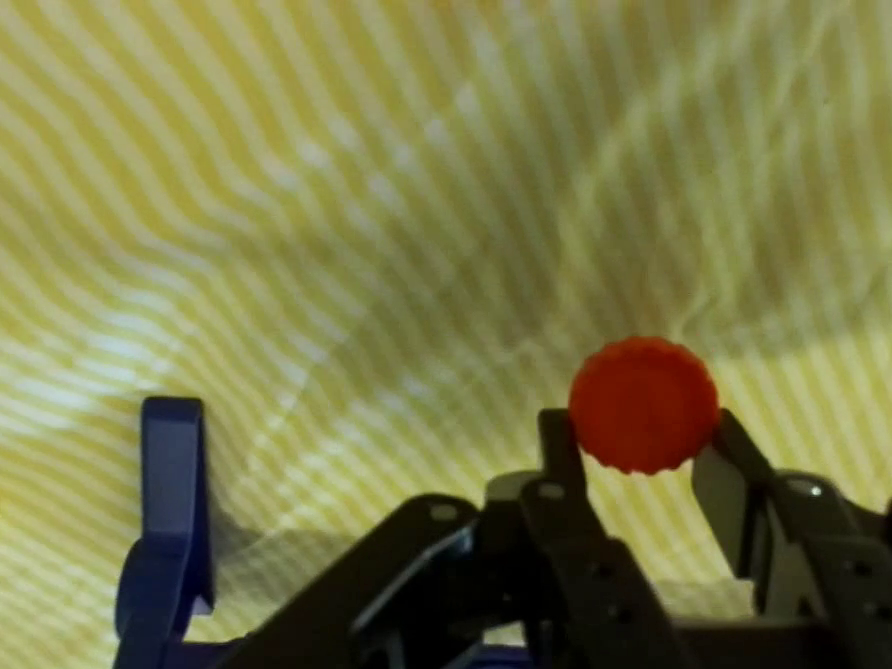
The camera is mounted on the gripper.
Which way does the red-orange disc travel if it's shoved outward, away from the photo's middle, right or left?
Right.
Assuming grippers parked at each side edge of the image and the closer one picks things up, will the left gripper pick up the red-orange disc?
No.
